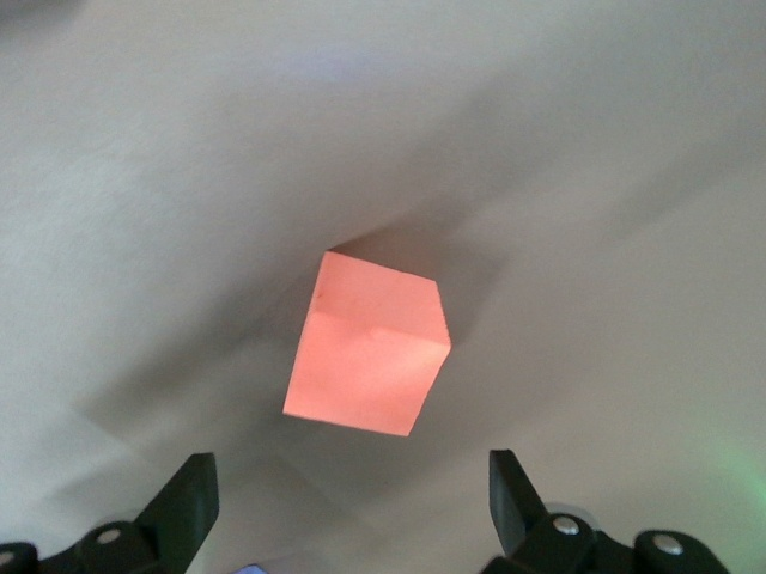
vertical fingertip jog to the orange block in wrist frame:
up: 3.0 cm
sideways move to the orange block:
right: 0.4 cm
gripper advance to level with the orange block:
2.3 cm
